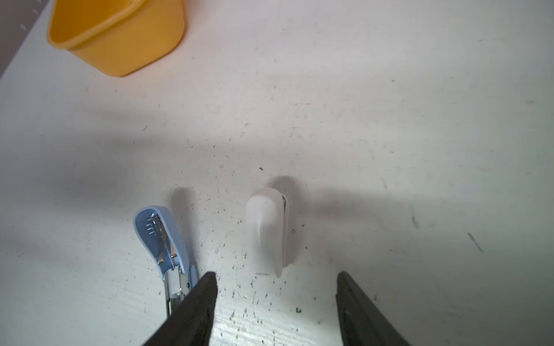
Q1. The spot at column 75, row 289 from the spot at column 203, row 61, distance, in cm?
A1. 27.7 cm

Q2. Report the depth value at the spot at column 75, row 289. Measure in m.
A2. 0.201 m

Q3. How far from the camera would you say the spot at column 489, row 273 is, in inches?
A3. 4.9 in

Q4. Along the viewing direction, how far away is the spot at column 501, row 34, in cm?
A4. 16.8 cm

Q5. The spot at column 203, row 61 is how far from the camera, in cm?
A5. 25.2 cm

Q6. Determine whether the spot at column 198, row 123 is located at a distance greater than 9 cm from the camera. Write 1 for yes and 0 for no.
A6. 1

